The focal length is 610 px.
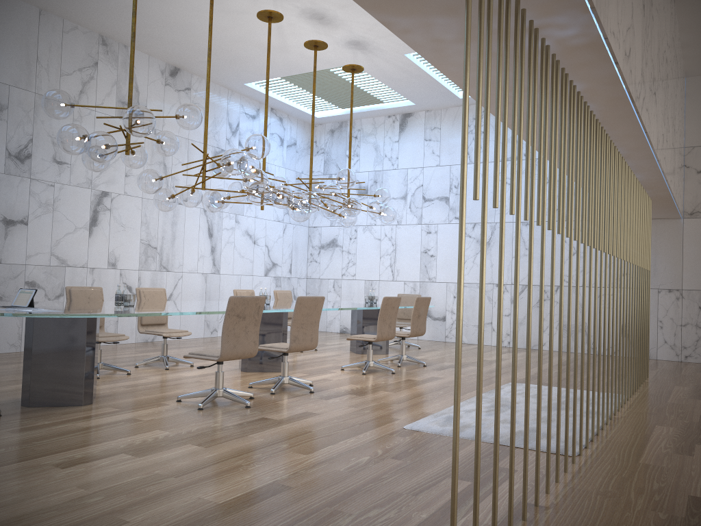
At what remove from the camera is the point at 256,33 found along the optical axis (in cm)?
951

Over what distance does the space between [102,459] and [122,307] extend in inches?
86.6

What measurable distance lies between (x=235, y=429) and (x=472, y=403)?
241 centimetres

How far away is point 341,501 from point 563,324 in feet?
30.7

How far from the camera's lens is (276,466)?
146 inches

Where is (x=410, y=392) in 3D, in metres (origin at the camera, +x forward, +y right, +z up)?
(6.48, 0.64, -1.38)

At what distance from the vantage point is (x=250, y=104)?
1289 centimetres

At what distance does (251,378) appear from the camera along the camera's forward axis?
706 centimetres

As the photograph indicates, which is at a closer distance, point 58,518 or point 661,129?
point 58,518

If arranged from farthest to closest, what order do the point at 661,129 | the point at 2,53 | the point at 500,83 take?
the point at 2,53 > the point at 661,129 > the point at 500,83

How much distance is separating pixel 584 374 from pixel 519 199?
21.1 feet

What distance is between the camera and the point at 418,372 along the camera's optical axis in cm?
801

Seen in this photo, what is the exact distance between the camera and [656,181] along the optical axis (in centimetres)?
733

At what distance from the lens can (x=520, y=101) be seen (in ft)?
9.32

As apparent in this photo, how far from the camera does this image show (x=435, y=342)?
493 inches

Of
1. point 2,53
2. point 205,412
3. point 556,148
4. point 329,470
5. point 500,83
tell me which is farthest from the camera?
point 2,53

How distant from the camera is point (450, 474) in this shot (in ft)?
12.1

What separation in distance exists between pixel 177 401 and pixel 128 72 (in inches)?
268

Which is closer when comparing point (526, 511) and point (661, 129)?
point (526, 511)

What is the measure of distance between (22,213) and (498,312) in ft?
26.7

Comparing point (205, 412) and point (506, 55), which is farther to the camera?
point (205, 412)

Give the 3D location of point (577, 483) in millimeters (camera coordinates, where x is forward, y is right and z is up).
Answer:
(3581, 1339, -1302)

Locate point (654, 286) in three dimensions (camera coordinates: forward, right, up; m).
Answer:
(10.82, 5.41, -0.42)
